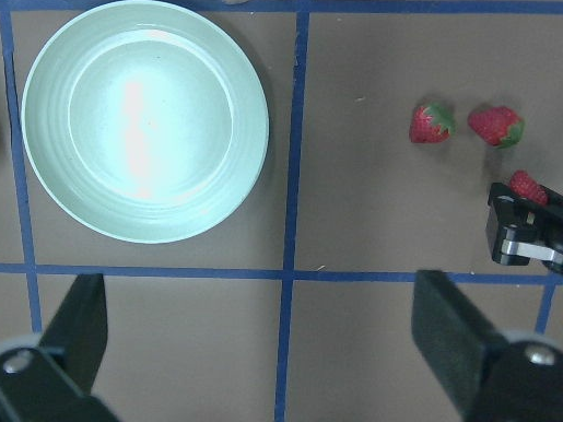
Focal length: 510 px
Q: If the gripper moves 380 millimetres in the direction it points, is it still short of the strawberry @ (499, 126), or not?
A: No.
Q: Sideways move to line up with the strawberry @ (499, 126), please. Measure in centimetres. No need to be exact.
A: Right by 20 centimetres.
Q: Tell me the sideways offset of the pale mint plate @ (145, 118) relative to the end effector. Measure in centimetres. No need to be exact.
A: Left by 8 centimetres.
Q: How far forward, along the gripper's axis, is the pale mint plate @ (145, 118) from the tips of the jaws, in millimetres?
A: Around 271 millimetres.
